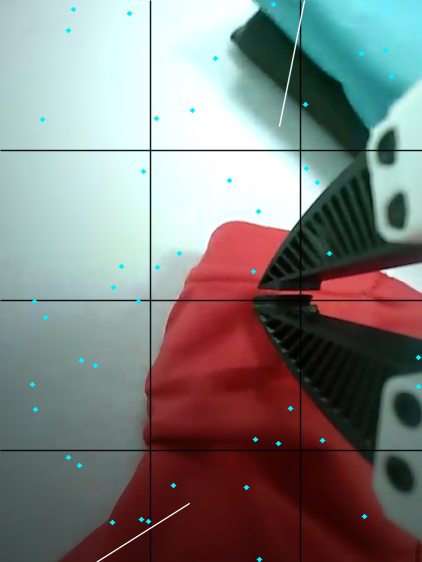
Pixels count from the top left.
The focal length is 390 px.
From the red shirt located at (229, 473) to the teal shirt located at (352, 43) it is sixteen centimetres.
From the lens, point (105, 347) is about fifteen centimetres away.
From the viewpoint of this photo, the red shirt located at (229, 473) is thirteen centimetres away.
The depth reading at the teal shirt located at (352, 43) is fifteen centimetres.
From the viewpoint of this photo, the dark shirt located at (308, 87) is seventeen centimetres away.
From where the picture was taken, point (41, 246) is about sixteen centimetres away.
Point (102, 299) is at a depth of sixteen centimetres.
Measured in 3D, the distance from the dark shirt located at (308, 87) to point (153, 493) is seventeen centimetres.
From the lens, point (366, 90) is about fifteen centimetres away.
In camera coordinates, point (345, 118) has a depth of seventeen centimetres.
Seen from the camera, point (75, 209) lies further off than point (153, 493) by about three centimetres.
